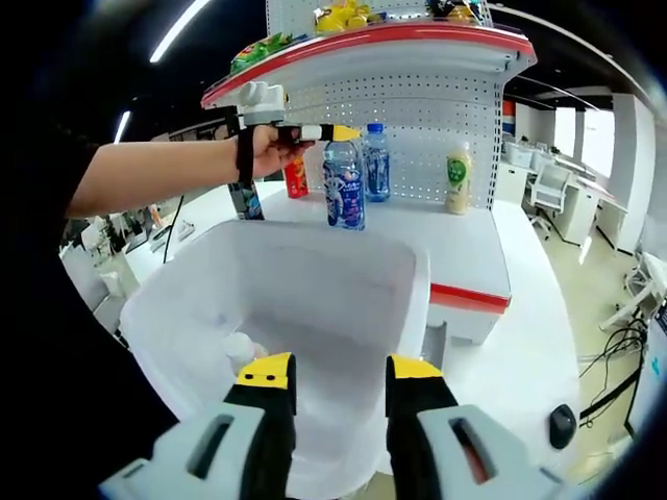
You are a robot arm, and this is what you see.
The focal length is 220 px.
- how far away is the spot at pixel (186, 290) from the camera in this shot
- 33.8 cm.
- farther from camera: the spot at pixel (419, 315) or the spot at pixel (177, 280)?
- The spot at pixel (177, 280).
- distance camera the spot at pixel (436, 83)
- 39.6 cm.
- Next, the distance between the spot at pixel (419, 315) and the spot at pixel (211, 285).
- 40.3 cm.
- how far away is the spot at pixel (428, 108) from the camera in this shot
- 44.6 cm.
